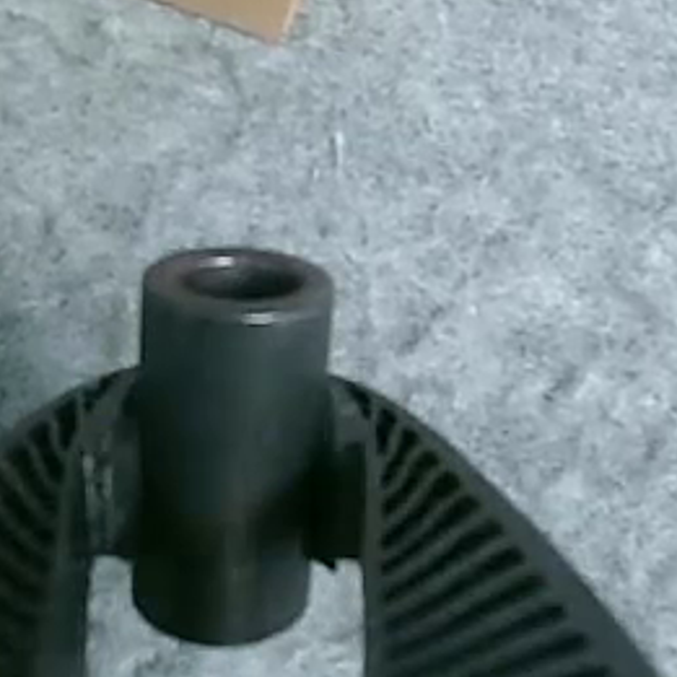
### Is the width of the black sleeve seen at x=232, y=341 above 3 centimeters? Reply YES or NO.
NO

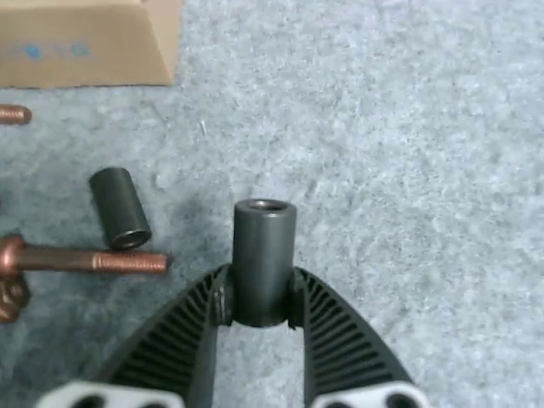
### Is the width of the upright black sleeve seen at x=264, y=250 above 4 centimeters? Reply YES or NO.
NO

